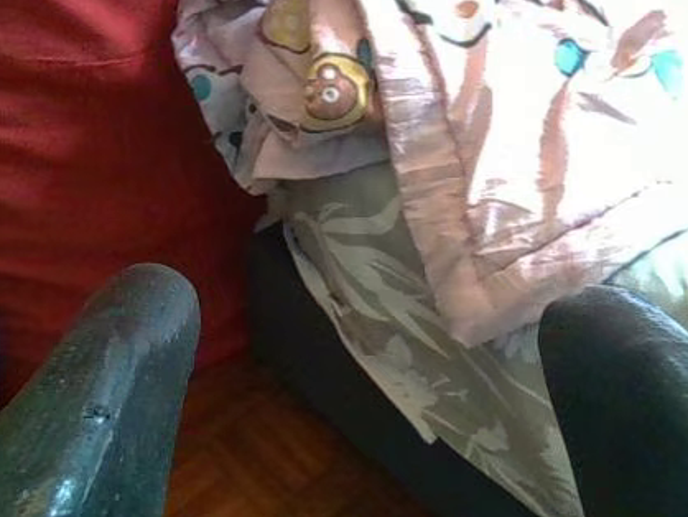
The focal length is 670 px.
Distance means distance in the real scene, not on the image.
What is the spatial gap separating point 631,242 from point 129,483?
496 millimetres

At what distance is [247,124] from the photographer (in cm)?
65.1

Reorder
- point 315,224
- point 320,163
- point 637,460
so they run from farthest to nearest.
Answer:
point 315,224 > point 320,163 > point 637,460

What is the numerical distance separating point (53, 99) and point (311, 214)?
0.914 ft

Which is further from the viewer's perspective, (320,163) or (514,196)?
(320,163)

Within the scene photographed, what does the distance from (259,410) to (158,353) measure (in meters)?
0.823

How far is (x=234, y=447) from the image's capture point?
835 millimetres

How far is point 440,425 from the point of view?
2.114ft

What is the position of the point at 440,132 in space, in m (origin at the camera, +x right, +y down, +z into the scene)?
(0.080, -0.106, 0.564)

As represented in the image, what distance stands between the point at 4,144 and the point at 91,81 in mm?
105

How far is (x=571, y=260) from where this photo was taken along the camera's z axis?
0.497 meters

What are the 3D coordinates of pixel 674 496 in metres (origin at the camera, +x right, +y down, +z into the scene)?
(0.034, 0.024, 0.068)

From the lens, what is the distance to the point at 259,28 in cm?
64.1

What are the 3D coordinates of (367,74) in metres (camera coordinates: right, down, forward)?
(0.019, -0.156, 0.567)

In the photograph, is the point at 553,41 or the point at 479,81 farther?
the point at 553,41

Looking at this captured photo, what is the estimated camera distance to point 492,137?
55.1 centimetres

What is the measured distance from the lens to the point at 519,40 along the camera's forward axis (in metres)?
0.639

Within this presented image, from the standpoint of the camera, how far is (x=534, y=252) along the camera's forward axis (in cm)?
50.8

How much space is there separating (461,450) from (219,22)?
1.616 feet

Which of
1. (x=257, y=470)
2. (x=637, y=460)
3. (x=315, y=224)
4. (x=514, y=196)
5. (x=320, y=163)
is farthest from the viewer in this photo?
(x=257, y=470)

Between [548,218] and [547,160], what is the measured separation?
0.061 m

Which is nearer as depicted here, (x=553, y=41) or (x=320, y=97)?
(x=320, y=97)

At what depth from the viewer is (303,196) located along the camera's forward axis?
67.7cm
